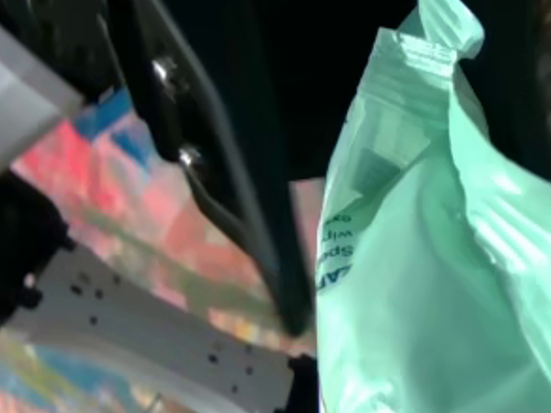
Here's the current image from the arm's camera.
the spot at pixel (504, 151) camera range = 91 mm
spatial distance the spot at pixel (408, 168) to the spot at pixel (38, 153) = 1140 mm
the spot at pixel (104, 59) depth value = 246 mm
